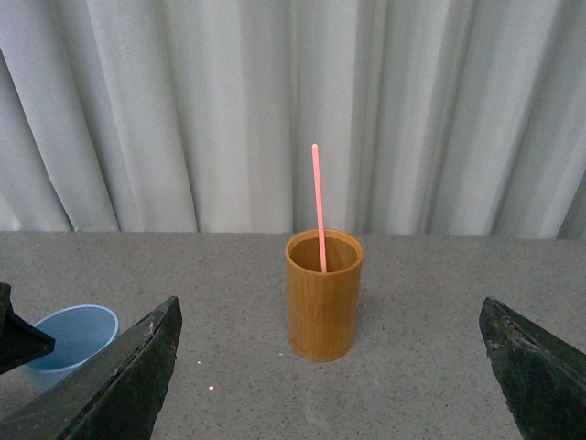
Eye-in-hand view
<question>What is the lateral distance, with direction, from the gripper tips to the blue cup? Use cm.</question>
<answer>left by 21.1 cm</answer>
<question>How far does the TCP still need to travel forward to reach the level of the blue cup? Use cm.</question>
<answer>17.5 cm</answer>
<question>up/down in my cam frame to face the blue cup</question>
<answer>down</answer>
